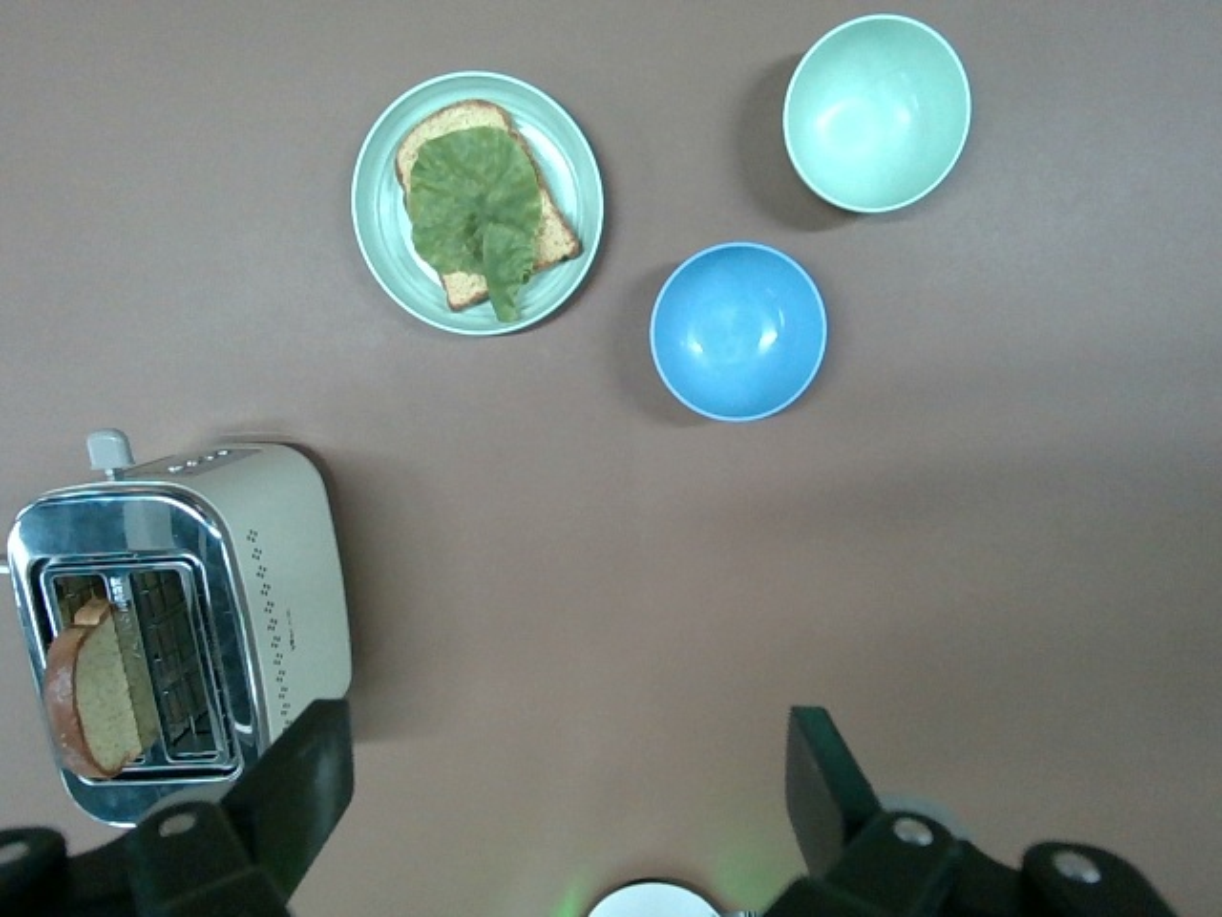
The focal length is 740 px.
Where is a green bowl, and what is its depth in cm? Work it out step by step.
Location: (881, 96)
Edges: (783, 112), (969, 112)
Apparent size = 969 - 783 = 186 px
True size ≈ 13.3 cm
Distance = focal length · true size / apparent size = 740 · 13.3 / 186 = 52.9 cm
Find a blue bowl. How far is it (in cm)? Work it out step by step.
Location: (739, 319)
Edges: (738, 243), (738, 421)
Apparent size = 421 - 243 = 178 px
True size ≈ 13.5 cm
Distance = focal length · true size / apparent size = 740 · 13.5 / 178 = 56.1 cm
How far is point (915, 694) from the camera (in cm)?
67.8
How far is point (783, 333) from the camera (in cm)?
58.9
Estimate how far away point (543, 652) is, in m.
0.677
